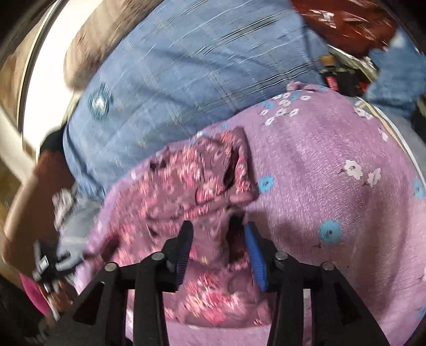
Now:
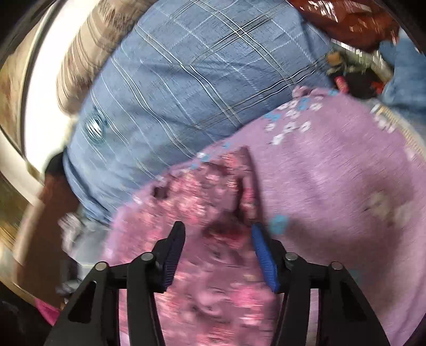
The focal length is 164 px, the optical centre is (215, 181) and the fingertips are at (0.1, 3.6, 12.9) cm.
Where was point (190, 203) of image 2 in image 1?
[186, 170]
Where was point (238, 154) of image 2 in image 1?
[234, 132]
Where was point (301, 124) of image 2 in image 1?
[291, 110]
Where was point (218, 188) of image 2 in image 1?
[214, 156]
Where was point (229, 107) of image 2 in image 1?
[228, 93]
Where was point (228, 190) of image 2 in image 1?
[222, 157]
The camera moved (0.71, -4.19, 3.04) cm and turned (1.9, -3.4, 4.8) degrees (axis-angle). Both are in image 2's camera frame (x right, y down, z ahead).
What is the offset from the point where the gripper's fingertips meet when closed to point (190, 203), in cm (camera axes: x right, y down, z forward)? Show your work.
In image 1: (186, 170)
Lens distortion: small
With the camera's turn undone = (186, 170) rotated by (-1.9, 3.4, -4.8) degrees = (195, 178)
Shift in y = 178 - 203 = -25 px
Pixels from centre = 178 - 181 = -3 px
Depth = (focal length · move down - pixels from centre · move ahead) / shift = (164 · (-4.19) - (-3) · 3.04) / (-25) = (-687.16 - (-9.12)) / (-25) = -678.04 / (-25) = 27.1 cm
Right of the camera = (x - centre x) · depth / focal length = (190 - 215) · 27.1 / 164 = -4.1 cm
Down from the camera = (y - centre y) · depth / focal length = (203 - 181) · 27.1 / 164 = 3.6 cm
From the fingertips = (right, down, depth) - fingertips = (-4.1, 3.6, 27.1) - (0.1, 3.6, 12.9) = (-4.2, 0.0, 14.2) cm
Between the fingers? no
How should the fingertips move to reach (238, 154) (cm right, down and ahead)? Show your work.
In image 1: (234, 132)
Lens distortion: too large to triangulate
Estimated depth ≈ 27.5 cm
Right of the camera = (x - centre x) · depth / focal length = (238 - 215) · 27.5 / 164 = 3.9 cm
Down from the camera = (y - centre y) · depth / focal length = (154 - 181) · 27.5 / 164 = -4.5 cm
From the fingertips = (right, down, depth) - fingertips = (3.9, -4.5, 27.5) - (0.1, 3.6, 12.9) = (3.8, -8.1, 14.6) cm
Between the fingers? no
